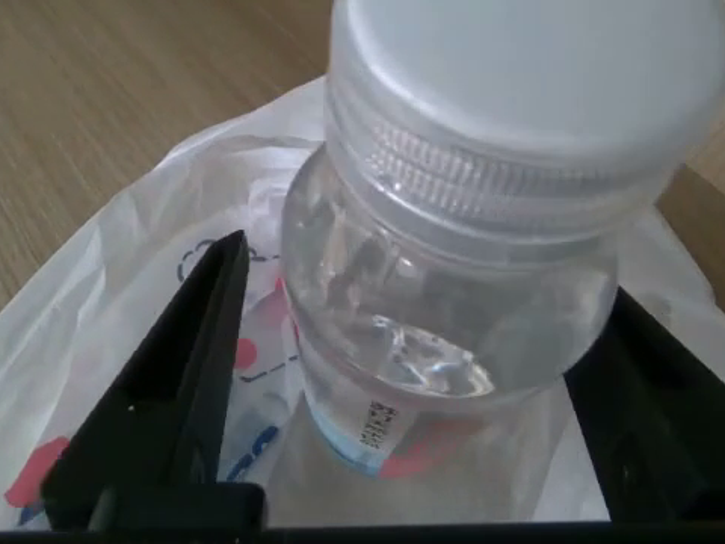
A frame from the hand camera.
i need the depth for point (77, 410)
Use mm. 188 mm
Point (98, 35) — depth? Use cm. 30.9 cm
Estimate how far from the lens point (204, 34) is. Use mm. 318 mm
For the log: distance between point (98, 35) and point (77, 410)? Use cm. 24.6 cm
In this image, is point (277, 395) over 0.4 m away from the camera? no
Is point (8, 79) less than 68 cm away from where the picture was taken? yes
